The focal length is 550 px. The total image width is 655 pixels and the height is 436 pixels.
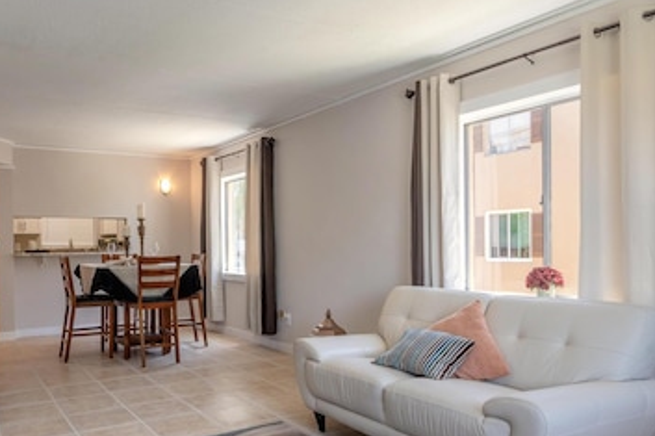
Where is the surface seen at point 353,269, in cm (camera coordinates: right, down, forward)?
(20, 45, 476)

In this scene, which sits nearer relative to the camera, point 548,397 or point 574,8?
point 548,397

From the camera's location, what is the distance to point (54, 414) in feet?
11.4

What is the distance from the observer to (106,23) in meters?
3.07

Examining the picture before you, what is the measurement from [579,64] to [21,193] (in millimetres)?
6003

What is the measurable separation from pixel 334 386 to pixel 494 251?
1.49 m

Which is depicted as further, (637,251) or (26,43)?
(26,43)

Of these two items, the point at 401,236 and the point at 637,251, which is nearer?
the point at 637,251

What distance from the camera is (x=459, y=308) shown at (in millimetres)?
3267

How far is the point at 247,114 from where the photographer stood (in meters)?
5.31

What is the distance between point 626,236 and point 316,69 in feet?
7.49

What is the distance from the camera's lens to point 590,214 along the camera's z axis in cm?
302

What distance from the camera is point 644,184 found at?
9.19 feet

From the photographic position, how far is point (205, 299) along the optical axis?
6.93 metres

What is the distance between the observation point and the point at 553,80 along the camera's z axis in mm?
3330

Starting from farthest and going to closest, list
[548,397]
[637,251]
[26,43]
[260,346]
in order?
[260,346] > [26,43] > [637,251] > [548,397]

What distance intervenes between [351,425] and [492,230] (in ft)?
5.38

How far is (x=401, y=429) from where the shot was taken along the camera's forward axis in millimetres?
2598

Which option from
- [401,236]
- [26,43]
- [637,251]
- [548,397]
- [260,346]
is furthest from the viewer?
[260,346]

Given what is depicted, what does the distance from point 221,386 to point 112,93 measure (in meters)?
2.53

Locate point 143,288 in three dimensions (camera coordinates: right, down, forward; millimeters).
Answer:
(-1720, 661, 4978)

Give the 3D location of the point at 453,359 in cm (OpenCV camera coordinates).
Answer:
(62, 72, 283)

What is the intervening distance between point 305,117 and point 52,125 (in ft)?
8.46
